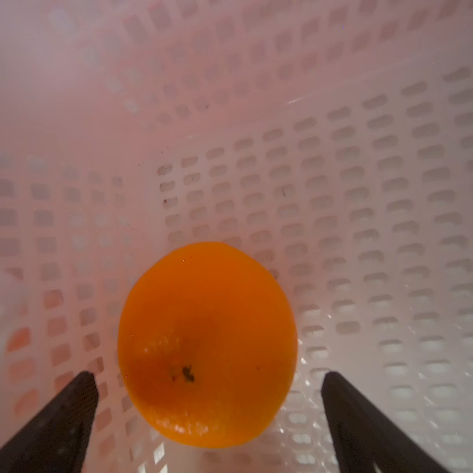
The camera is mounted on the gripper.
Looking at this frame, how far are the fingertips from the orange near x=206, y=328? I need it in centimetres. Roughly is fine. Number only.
2
